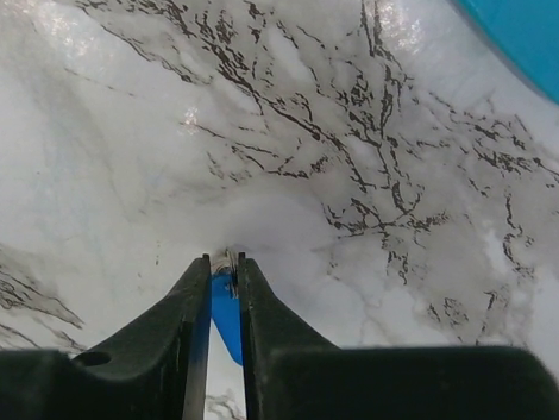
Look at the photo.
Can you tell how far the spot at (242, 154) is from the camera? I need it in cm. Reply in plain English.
The camera sees the spot at (242, 154) at a depth of 14.3 cm.
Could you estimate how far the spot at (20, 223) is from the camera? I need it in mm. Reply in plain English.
Measured from the camera, the spot at (20, 223) is 155 mm away.
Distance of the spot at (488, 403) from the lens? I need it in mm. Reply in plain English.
The camera sees the spot at (488, 403) at a depth of 33 mm.
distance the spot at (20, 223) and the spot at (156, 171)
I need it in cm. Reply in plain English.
The Euclidean distance from the spot at (20, 223) to the spot at (156, 171) measures 5.4 cm.
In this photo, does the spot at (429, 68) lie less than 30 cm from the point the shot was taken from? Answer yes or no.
Yes
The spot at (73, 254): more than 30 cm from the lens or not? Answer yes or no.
No
